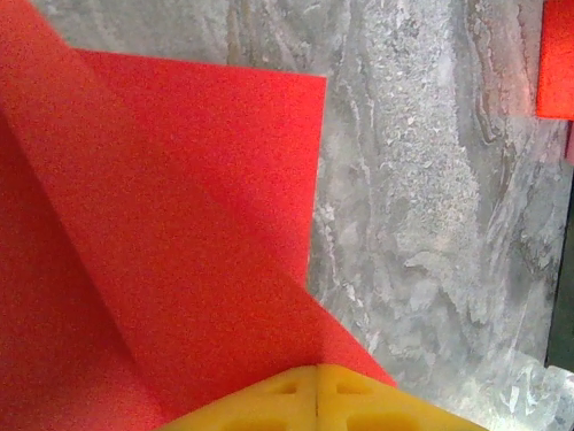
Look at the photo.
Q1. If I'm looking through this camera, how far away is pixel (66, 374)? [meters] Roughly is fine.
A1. 0.08 meters from the camera.

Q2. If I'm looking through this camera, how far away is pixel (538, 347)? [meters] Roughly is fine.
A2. 0.38 meters from the camera.

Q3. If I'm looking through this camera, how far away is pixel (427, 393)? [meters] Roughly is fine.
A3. 0.22 meters from the camera.

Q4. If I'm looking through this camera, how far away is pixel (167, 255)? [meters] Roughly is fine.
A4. 0.07 meters from the camera.

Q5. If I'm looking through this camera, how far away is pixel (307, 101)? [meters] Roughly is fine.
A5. 0.11 meters from the camera.

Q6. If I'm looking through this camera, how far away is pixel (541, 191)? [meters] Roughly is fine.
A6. 0.28 meters from the camera.

